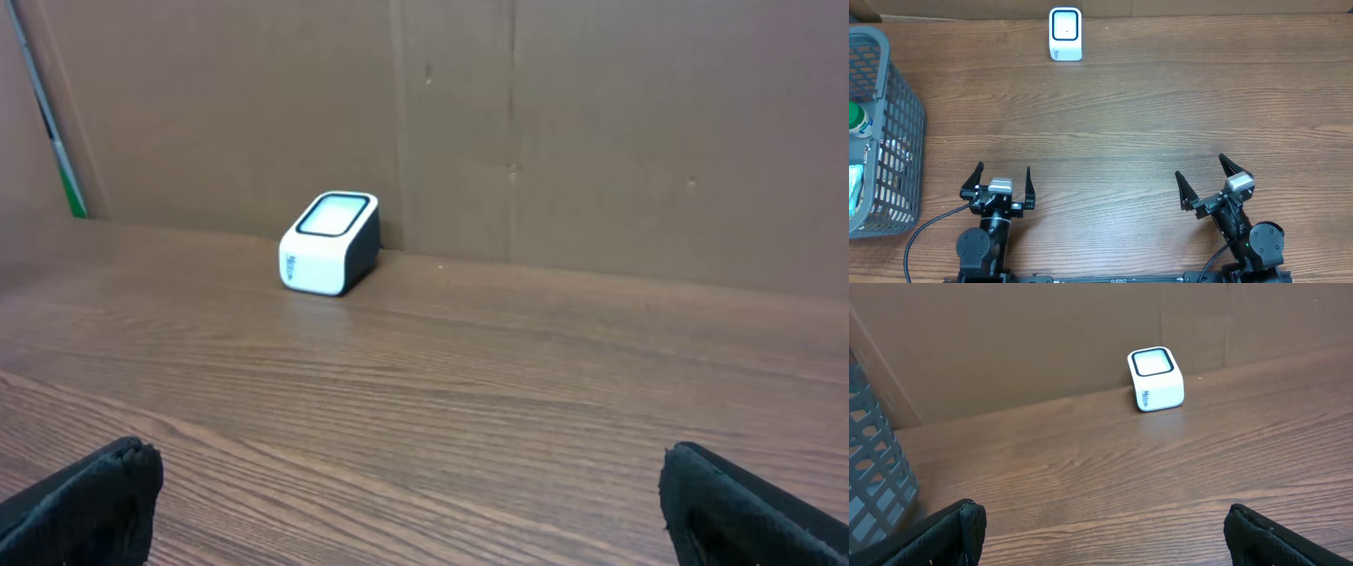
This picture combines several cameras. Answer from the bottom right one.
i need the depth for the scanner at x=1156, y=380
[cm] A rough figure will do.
47 cm
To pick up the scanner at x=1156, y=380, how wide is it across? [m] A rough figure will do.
0.09 m
